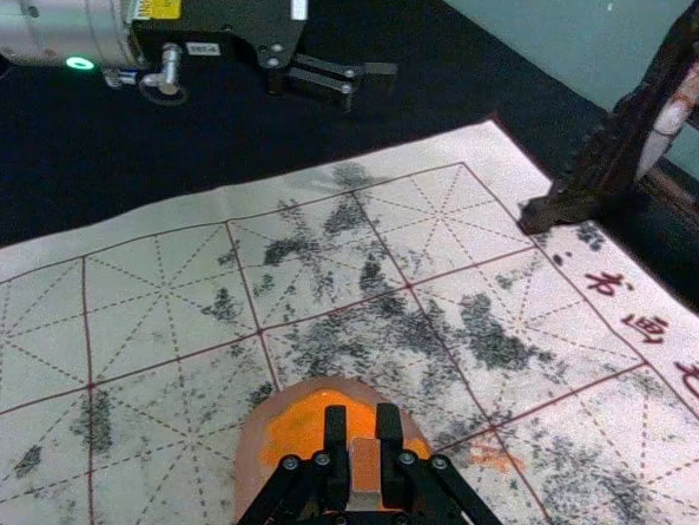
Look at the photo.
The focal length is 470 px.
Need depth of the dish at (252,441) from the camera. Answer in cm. Roughly 22 centimetres from the viewpoint.
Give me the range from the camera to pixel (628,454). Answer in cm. It's 23 centimetres away.
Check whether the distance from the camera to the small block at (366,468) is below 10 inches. yes
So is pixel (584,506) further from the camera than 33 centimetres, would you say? no
